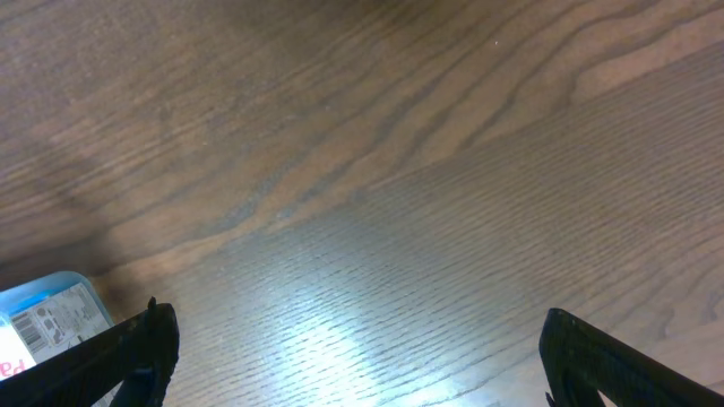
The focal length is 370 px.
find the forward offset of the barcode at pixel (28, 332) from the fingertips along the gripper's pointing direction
Roughly 3.3 inches ahead of the tips.
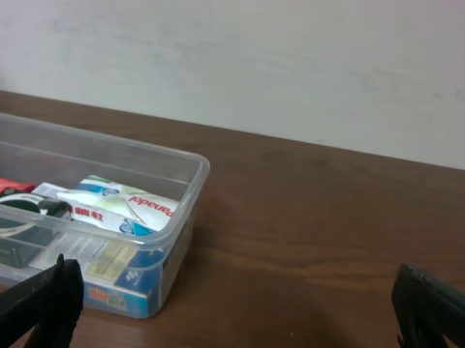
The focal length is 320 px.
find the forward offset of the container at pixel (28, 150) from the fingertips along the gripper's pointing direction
Roughly 9.9 inches ahead of the tips.
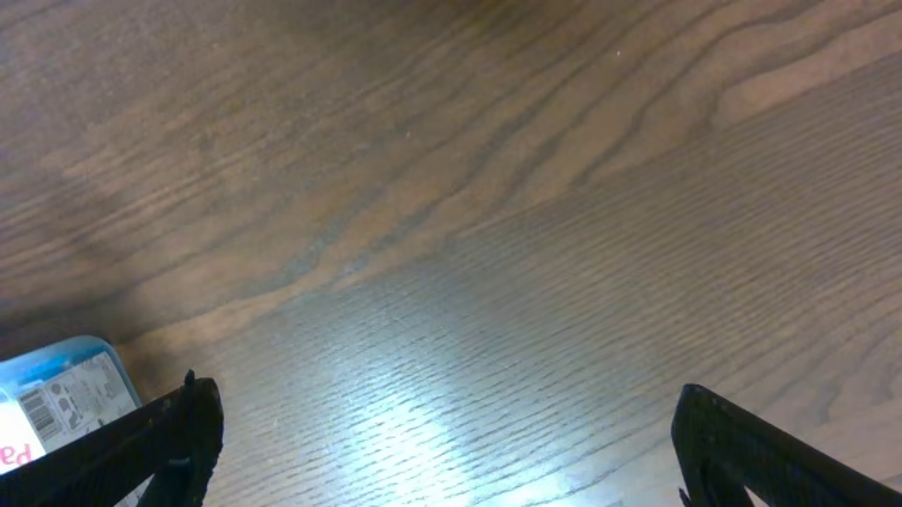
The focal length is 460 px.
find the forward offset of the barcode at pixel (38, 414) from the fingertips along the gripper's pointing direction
Roughly 3.3 inches ahead of the tips.
